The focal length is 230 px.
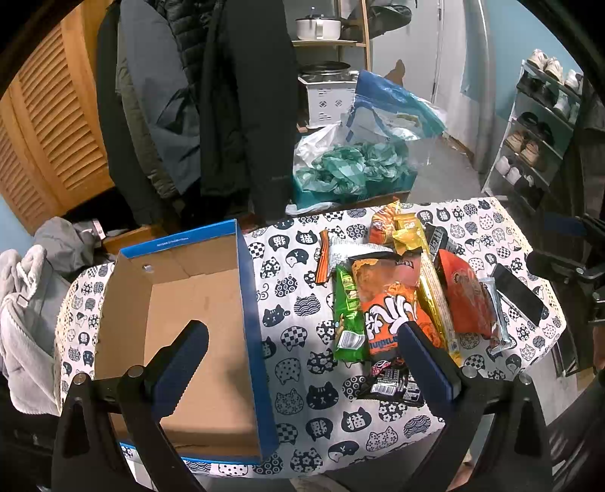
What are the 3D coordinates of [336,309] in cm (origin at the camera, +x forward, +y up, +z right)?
(31.5, -7.5, 4.9)

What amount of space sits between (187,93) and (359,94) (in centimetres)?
40.5

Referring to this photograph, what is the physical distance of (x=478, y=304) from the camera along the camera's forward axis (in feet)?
0.987

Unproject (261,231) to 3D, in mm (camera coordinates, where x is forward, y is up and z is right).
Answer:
(427, 44, -75)

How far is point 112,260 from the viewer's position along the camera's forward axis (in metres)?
0.724

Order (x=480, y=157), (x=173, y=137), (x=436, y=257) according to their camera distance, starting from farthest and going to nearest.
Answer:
(x=480, y=157), (x=173, y=137), (x=436, y=257)

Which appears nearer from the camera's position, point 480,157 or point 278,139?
point 278,139

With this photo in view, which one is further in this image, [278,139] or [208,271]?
[278,139]

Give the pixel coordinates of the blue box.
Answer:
(257, 341)

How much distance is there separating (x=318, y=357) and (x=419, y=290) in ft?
0.545

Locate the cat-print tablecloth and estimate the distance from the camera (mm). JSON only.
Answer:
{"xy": [303, 310], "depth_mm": 332}

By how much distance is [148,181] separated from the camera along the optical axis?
1.618 feet

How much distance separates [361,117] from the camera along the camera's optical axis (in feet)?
1.570

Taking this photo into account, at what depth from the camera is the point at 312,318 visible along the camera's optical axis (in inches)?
12.71

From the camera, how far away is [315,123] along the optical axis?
26.67 inches

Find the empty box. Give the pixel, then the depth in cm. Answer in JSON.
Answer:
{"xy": [182, 303], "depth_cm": 36.8}

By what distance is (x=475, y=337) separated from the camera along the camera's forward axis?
29.0 centimetres

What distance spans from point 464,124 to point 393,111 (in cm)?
141.9

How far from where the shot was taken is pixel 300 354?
29.4 centimetres

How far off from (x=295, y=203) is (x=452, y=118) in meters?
1.658
